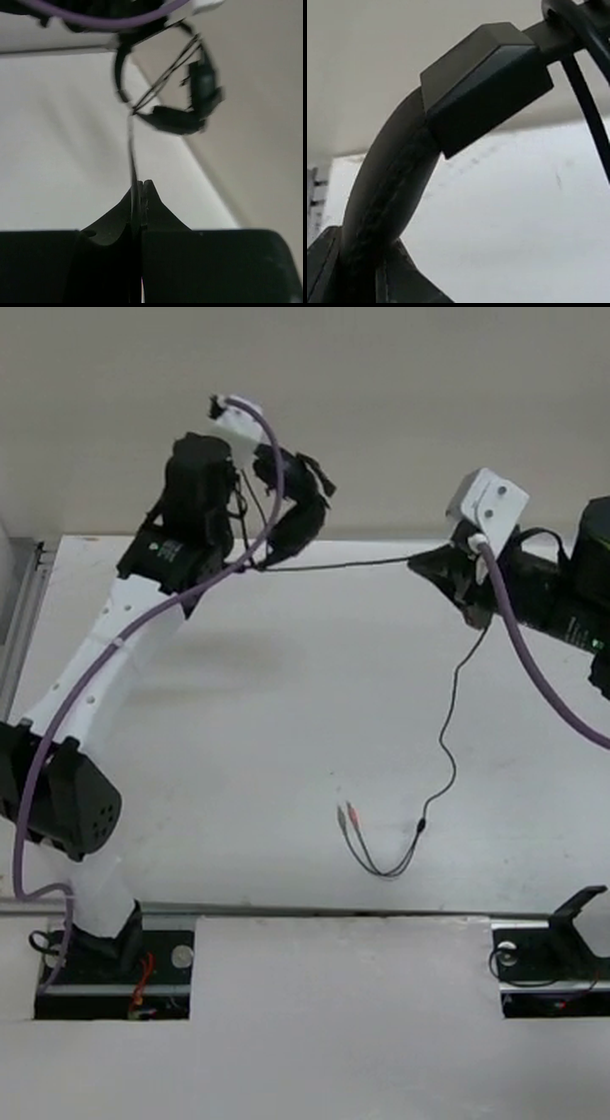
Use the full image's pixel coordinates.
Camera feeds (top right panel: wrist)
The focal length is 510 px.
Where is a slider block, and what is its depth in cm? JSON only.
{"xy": [484, 85], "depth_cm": 10.5}
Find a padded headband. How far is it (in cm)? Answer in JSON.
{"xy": [387, 150], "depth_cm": 11.1}
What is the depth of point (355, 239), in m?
0.11
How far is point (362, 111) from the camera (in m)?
0.57
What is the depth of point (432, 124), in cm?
10.6
